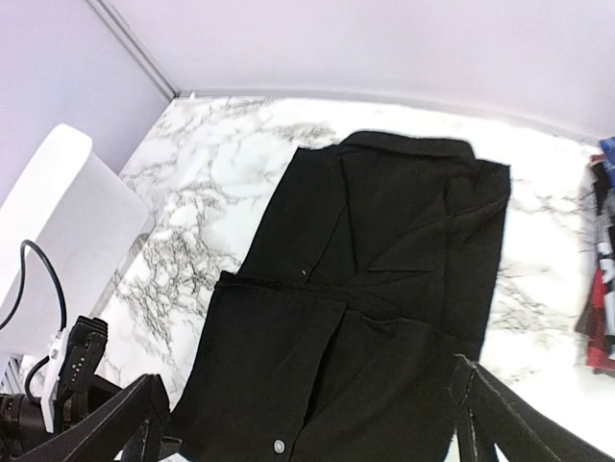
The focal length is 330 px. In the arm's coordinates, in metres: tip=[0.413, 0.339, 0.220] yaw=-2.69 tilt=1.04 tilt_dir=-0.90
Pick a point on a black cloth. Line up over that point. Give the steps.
Black cloth: pixel (363, 283)
Spot straight below the gripper: (380, 400)
Gap right in the image ≈ -0.009 m
Gap up in the image ≈ 0.110 m
Image right, in the arm's axes = (cos(yaw), sin(yaw)) = (cos(-2.69), sin(-2.69)) = (-0.900, -0.436)
Image up, in the arm's axes = (-sin(yaw), cos(yaw)) = (0.436, -0.900)
Move = gap right × image right + gap up × image up = -0.009 × (-0.900, -0.436) + 0.110 × (0.436, -0.900) = (0.056, -0.095) m
Target = tip + move = (0.413, 0.339) + (0.056, -0.095) = (0.469, 0.244) m
Distance to move = √(0.056² + (-0.095)²) = 0.110 m
Already lined up (within 0.02 m)? 0.110 ≥ 0.02, so no
